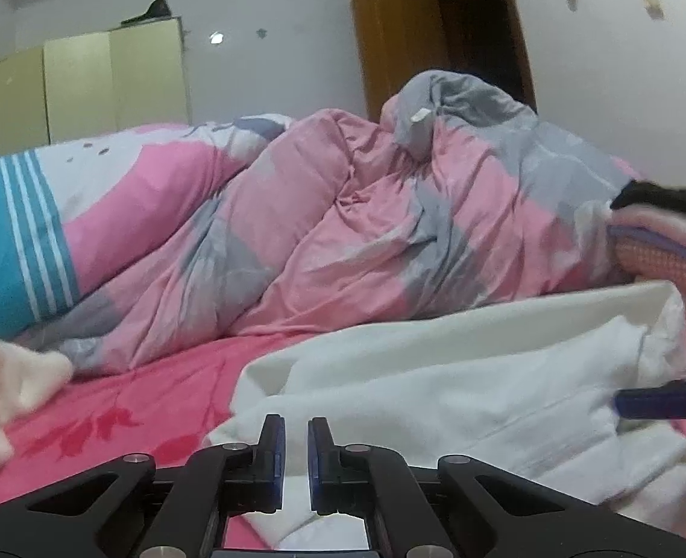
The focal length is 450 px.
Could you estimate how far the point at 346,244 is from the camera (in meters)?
0.656

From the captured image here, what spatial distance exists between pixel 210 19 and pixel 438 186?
2229 millimetres

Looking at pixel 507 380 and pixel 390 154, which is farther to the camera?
pixel 390 154

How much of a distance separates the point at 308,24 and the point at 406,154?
2049 mm

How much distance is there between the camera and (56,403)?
433mm

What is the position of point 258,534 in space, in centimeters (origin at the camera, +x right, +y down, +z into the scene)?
(-4.7, 14.8, 22.7)

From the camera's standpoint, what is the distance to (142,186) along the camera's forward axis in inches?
23.62

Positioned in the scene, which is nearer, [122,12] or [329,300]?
[329,300]

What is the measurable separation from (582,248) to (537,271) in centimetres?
9.5

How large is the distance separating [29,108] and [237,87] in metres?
1.140

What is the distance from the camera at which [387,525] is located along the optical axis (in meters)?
0.066

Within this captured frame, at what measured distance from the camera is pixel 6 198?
511mm

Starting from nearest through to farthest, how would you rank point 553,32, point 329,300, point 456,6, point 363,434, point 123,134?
point 363,434, point 329,300, point 123,134, point 553,32, point 456,6

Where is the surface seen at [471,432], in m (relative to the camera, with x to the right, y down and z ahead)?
(0.077, 0.089, 0.246)

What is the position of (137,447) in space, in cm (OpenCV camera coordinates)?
(-18.5, 15.1, 35.5)

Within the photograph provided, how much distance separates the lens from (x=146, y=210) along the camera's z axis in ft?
1.953

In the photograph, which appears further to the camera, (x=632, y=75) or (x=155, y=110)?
(x=155, y=110)

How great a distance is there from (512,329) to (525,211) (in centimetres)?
37.4

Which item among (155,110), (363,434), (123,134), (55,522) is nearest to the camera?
(55,522)

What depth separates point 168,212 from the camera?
621 millimetres

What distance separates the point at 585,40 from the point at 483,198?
144.7cm

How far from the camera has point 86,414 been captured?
0.415 meters

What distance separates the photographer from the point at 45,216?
515 mm
